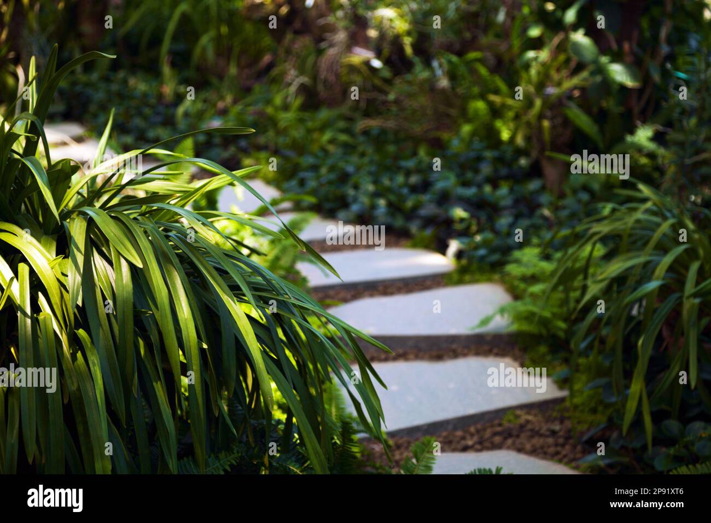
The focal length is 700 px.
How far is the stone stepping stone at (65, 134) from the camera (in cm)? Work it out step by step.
Endpoints: (45, 133), (86, 130)
True span: about 31.7 cm
Span in pixels = sqrt((86 - 45)^2 + (133 - 130)^2) = 41 px
Depth = focal length * true span / span in pixels = 700 * 31.7 / 41 = 541.2 cm
